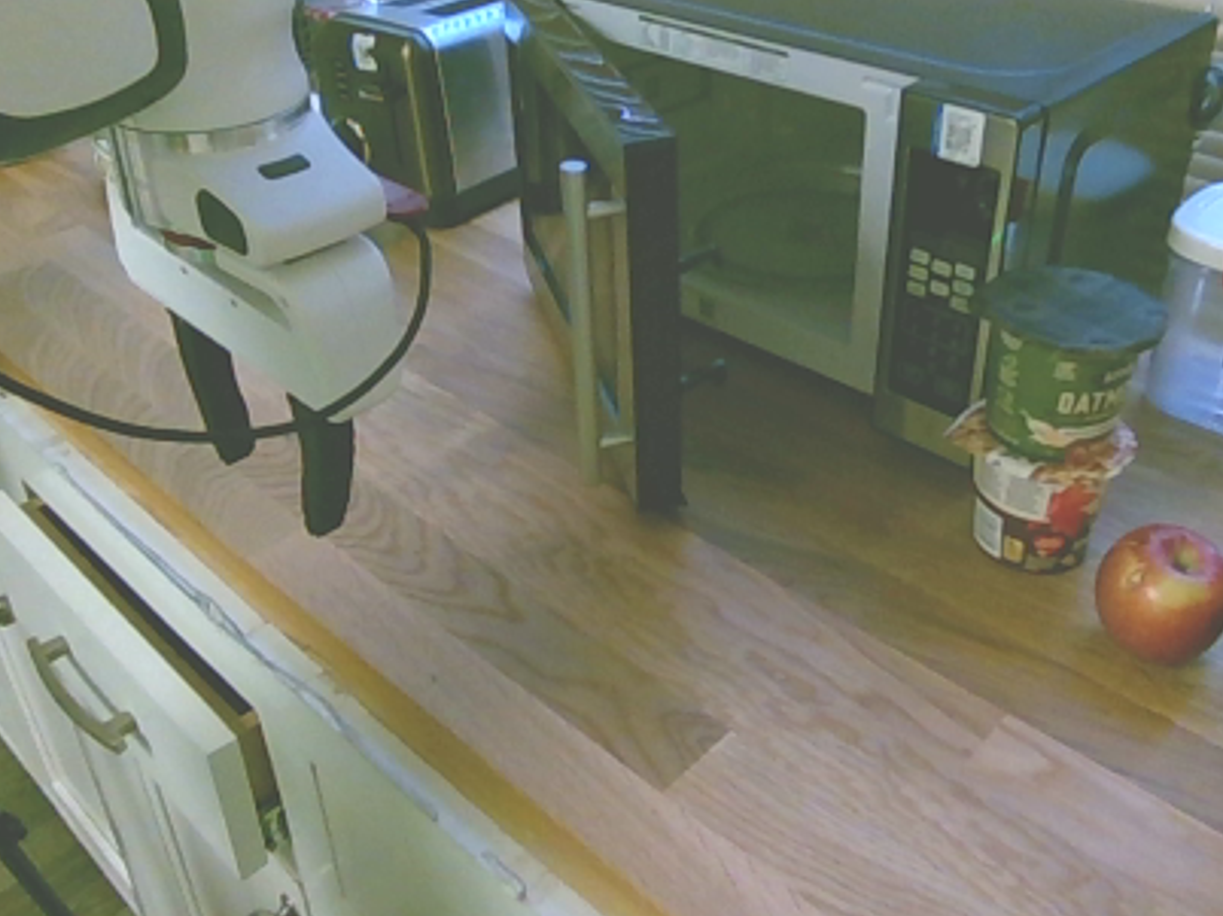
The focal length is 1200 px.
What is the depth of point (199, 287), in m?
0.566
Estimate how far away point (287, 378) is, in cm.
53.7
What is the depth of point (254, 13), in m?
0.481
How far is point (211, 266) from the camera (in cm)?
55.5
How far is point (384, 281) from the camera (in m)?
0.518
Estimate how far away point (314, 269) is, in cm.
49.8
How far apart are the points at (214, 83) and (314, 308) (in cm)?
9.9
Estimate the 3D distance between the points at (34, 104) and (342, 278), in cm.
13.1
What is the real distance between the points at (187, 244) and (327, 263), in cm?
7.7
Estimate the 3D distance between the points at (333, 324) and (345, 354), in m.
0.015
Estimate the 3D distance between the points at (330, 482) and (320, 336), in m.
0.119
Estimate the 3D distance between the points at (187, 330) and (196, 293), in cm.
5.2
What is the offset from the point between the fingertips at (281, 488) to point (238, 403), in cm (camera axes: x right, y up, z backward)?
-2.6, 4.5, -0.8
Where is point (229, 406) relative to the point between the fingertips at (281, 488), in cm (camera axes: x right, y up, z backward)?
-2.9, 4.3, -0.5
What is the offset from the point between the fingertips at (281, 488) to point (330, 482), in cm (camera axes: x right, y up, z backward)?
4.0, 0.9, 4.6
